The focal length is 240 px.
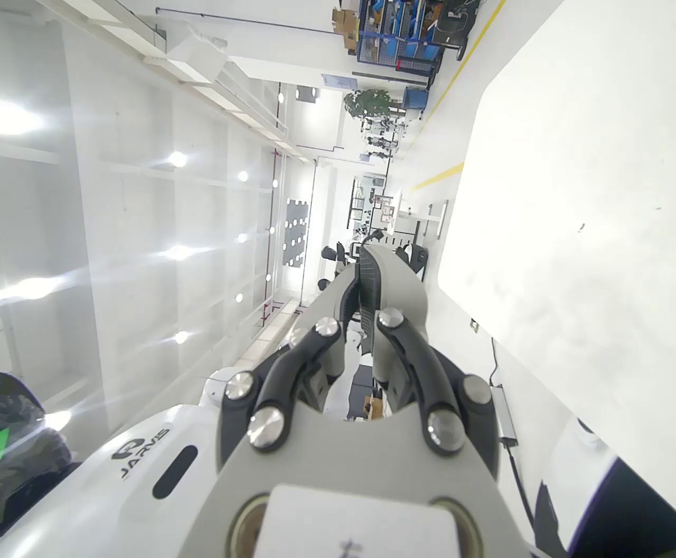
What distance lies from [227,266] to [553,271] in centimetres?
718.2

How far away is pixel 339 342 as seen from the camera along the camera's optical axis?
8.5 cm

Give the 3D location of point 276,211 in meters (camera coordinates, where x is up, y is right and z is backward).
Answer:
(1.703, -2.798, -8.031)

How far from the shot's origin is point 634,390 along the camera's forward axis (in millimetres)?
213

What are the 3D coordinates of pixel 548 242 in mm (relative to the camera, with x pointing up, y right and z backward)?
(26, 277, -341)

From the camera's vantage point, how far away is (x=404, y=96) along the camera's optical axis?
465.6 centimetres

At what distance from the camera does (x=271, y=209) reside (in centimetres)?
795.2

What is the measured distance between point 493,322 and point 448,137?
3.436m

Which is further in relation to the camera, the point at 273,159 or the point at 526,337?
the point at 273,159

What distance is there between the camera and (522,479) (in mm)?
1076

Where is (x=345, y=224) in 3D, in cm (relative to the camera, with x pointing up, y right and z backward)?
(125.3, -45.2, -811.1)

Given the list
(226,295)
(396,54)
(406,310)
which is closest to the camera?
(406,310)

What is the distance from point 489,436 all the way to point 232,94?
6805 millimetres

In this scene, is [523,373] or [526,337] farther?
[523,373]

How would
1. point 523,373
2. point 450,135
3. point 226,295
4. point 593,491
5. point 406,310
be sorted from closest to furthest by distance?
point 406,310, point 593,491, point 523,373, point 450,135, point 226,295

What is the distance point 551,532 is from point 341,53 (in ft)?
18.612

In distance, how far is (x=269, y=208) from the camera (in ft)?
25.723

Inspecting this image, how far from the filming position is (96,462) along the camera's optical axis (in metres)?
0.328

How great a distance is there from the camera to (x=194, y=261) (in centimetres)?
542.3

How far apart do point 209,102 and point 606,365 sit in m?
7.060

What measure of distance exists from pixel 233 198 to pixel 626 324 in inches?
290.06

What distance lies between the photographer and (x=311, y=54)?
13.722ft

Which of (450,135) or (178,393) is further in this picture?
(178,393)
